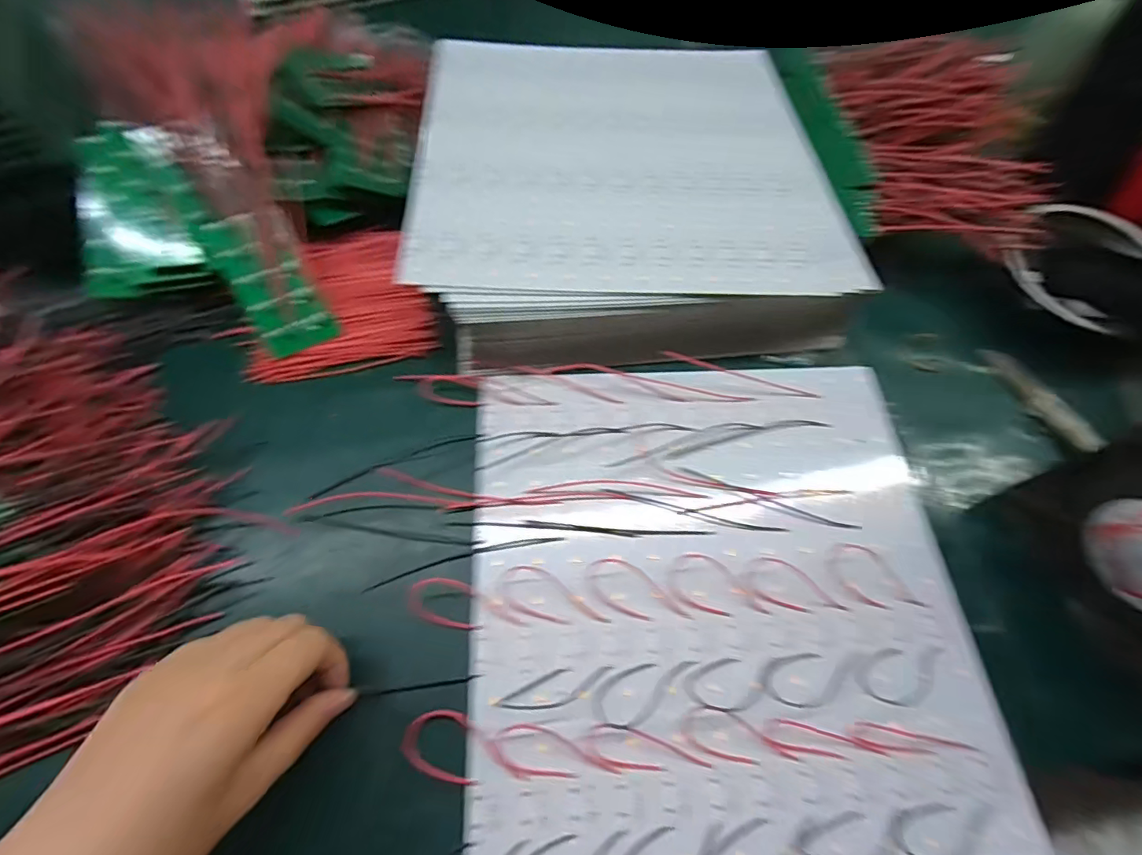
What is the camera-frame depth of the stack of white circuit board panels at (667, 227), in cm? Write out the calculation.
Opposite edges: (396, 274), (877, 274)
Actual span parallel to the image plane ≈ 37.8 cm
Span in the image = 877 - 396 = 481 px
Focal length ≈ 490 px
Depth = focal length * actual span / span in the image = 490 * 37.8 / 481 = 38.5 cm
